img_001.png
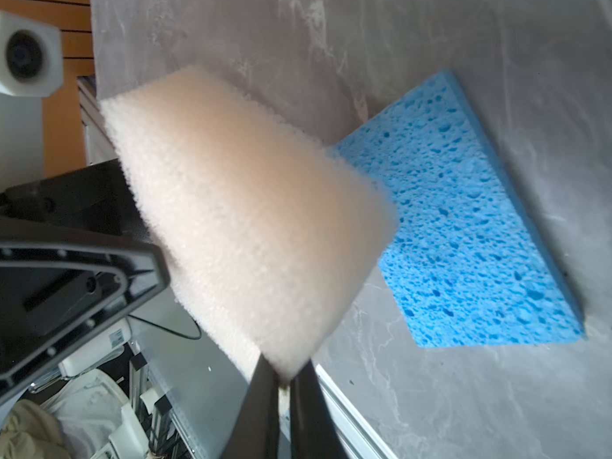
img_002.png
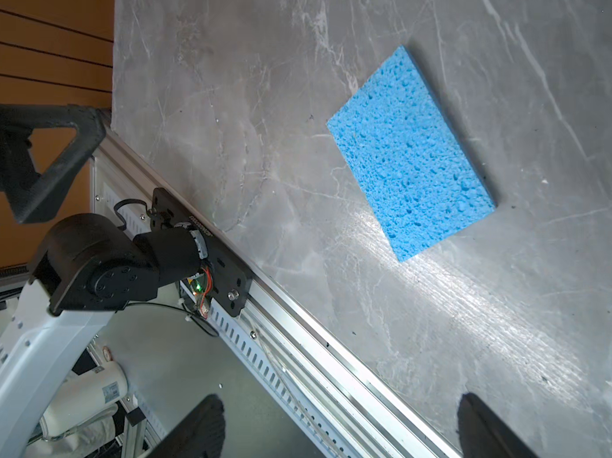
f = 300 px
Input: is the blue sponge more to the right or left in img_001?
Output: right
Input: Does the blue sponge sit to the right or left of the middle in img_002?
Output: right
